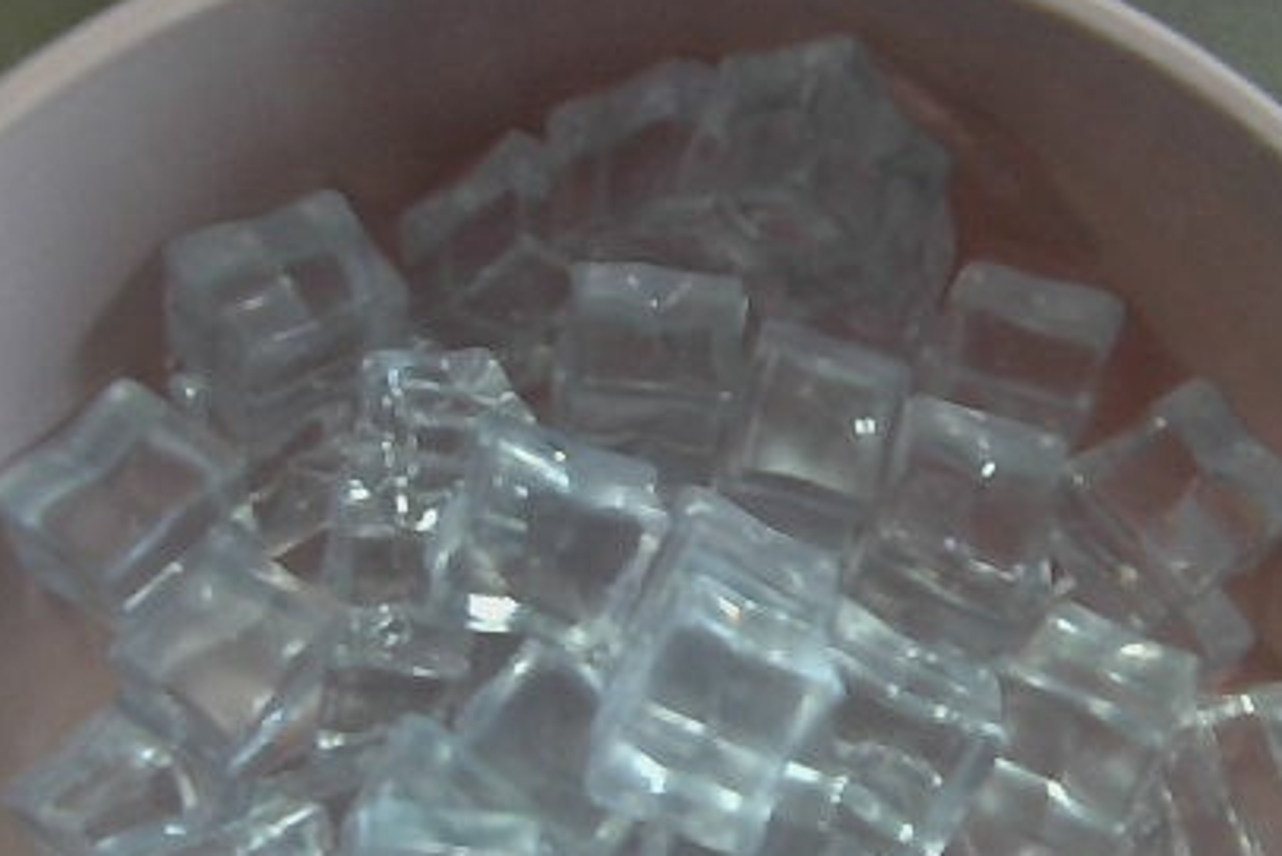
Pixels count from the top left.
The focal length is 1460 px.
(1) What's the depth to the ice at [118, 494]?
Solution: 185 mm.
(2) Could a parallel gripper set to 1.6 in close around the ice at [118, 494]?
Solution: Yes.
